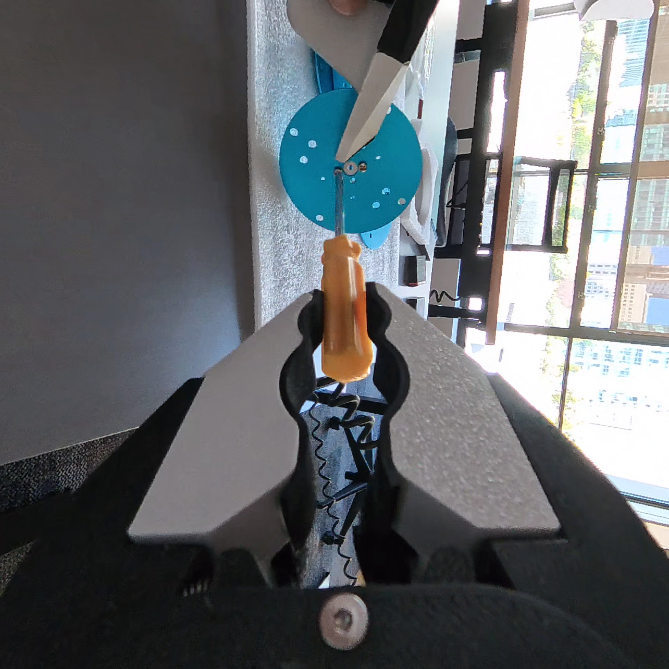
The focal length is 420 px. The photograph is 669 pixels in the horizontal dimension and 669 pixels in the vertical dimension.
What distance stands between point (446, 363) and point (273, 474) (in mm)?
47

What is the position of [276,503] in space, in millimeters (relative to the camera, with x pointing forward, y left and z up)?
(70, 9, -28)

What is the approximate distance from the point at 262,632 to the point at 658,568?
0.06 meters

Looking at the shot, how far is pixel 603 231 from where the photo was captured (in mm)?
3074

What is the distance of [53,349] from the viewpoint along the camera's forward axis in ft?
0.46

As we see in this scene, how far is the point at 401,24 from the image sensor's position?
16.4 centimetres

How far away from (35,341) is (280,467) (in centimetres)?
10.5

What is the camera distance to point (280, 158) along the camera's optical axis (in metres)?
0.23

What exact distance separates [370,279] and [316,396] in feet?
4.54

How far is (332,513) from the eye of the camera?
223.7 cm

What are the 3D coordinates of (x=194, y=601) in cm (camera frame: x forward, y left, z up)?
(5.3, 1.7, -3.3)

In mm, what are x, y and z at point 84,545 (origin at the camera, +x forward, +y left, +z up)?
(64, 37, -31)

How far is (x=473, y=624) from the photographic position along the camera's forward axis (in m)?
0.05

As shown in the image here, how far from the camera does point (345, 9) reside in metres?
0.17

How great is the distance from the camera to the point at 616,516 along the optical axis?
0.06 meters

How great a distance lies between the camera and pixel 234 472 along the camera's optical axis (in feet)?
0.24

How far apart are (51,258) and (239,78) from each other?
128mm
